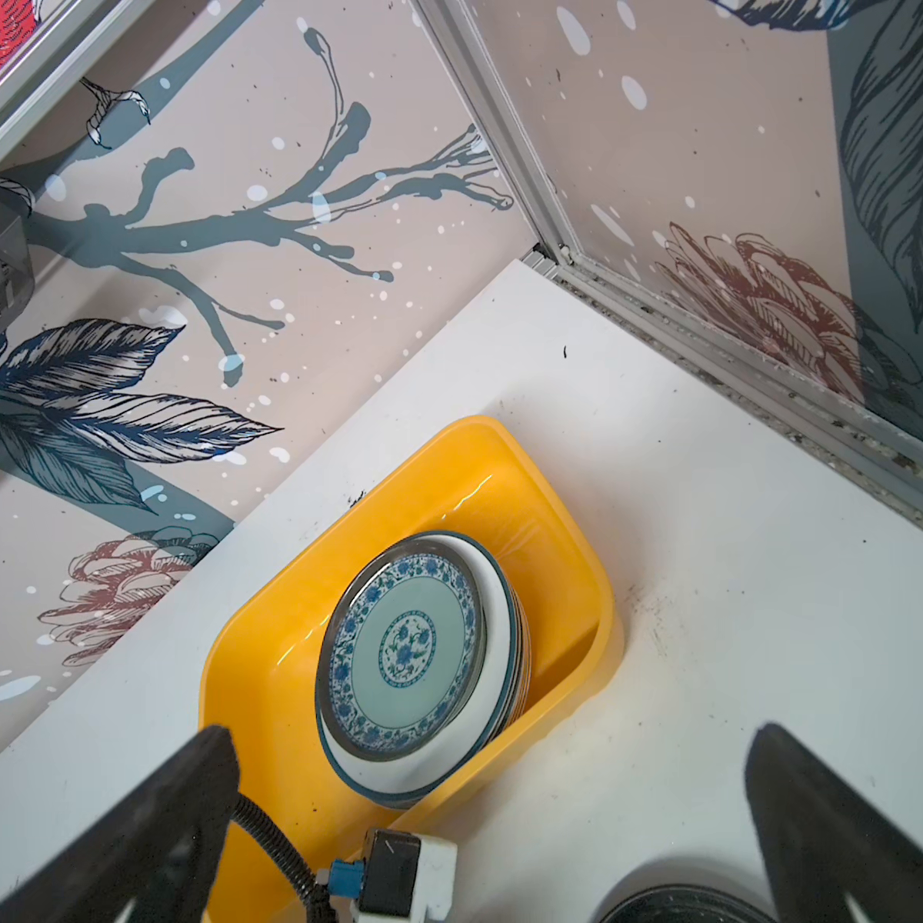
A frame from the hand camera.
To be in line with the yellow plastic bin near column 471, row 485, the fingertips should slide 2.2 cm to the left.
The yellow plastic bin lies ahead of the gripper tips, along the gripper axis, by 36.9 cm.
